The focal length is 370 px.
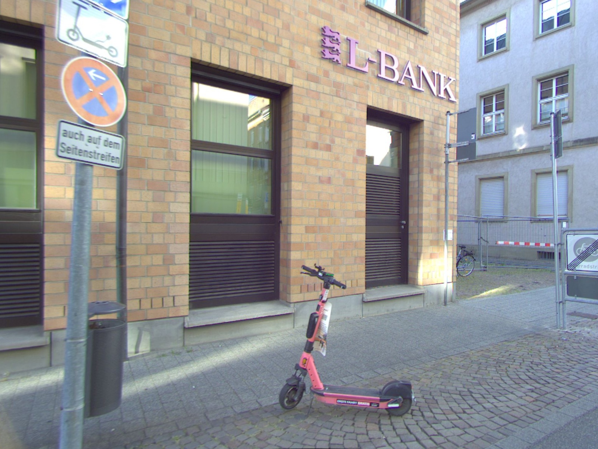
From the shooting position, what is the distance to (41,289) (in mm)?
4024

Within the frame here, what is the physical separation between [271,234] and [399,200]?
9.92ft

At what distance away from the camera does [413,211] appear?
7198 millimetres

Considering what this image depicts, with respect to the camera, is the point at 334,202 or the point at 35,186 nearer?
the point at 35,186

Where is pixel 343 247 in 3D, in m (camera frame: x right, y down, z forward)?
(0.75, 0.36, 6.07)

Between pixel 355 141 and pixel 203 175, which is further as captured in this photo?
pixel 355 141

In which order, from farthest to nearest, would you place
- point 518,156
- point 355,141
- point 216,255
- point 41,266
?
point 518,156, point 355,141, point 216,255, point 41,266

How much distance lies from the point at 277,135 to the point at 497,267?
11.2 m

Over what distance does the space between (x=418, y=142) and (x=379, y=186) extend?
45.8 inches

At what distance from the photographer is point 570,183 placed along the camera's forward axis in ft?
51.0

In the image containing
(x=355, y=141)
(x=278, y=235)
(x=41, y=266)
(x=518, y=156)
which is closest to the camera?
(x=41, y=266)

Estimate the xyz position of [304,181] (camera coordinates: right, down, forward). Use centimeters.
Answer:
(8, -64, 565)

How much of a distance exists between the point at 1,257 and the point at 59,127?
2817mm

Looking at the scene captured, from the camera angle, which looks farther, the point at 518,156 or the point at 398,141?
the point at 518,156

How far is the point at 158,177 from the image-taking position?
14.9ft

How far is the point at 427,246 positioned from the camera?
24.0ft

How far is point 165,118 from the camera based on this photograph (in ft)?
15.2

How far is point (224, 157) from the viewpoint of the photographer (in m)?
5.57

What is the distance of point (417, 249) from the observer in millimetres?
7162

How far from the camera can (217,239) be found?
533cm

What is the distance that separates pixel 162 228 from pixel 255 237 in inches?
58.0

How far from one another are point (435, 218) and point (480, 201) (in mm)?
13569

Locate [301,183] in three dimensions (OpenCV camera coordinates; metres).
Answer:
(0.04, -0.60, 5.65)
